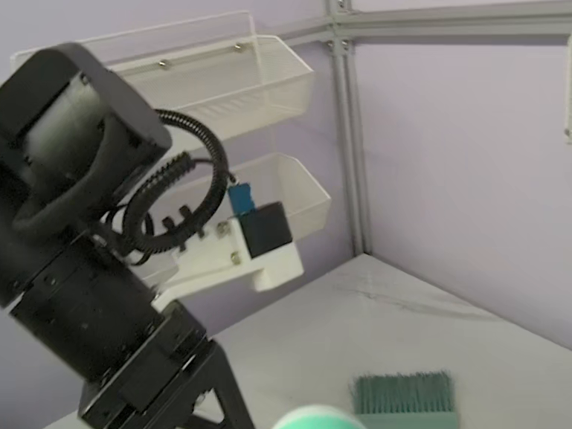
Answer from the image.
What's the range from the camera to point (x=570, y=197) (inches)? No need to be exact. Just the number.
Answer:
23
Pick the nearer of point (x=11, y=274) and point (x=312, y=340).
Answer:
point (x=11, y=274)
If I'm looking through this camera, how far away is point (x=135, y=327) (inches)? No need to be exact. Just the number.
Answer:
11
Which is nearer to us in this shot, point (x=424, y=346) or point (x=28, y=305)?
Answer:
point (x=28, y=305)
If I drew a straight line from point (x=28, y=305) to point (x=312, y=340), how long would it be (inches)? No need to be exact. Just the number.
Answer:
21
Has point (x=471, y=278) got more than 10 inches of space between it and the camera?
Answer:
Yes.
